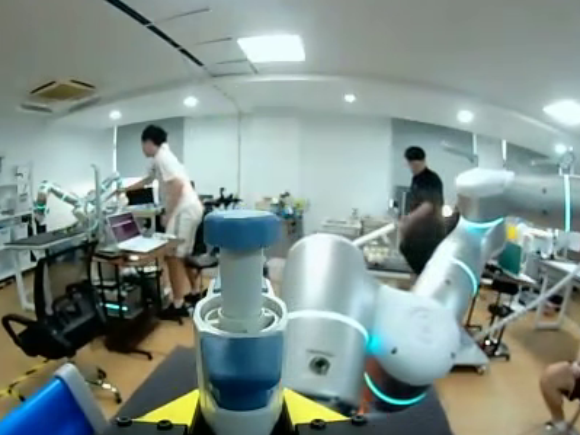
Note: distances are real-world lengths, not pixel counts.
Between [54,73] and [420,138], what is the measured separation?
18.295 ft

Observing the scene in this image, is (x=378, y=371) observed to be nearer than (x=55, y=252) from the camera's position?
Yes

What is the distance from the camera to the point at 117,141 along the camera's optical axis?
566.2 cm

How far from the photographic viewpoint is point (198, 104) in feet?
15.478

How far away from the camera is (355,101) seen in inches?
175.18

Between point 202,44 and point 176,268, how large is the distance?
7.325ft

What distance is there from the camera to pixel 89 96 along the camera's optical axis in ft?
11.613

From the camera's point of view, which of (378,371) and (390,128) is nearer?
(378,371)

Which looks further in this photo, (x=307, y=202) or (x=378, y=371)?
(x=307, y=202)

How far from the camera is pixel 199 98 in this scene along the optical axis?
4409 millimetres

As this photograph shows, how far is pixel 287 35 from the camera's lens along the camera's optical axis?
100.01 inches

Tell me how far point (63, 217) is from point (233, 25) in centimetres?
433.8

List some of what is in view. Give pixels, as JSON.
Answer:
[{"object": "pipette", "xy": [237, 377]}]

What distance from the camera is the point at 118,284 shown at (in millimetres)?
1822

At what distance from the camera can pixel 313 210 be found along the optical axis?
17.594 feet

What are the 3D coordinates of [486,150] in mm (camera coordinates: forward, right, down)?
(5034, 3820, -1457)

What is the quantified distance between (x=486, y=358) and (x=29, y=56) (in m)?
4.798

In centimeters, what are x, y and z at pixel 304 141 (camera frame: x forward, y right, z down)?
(529.0, 27.9, -132.1)
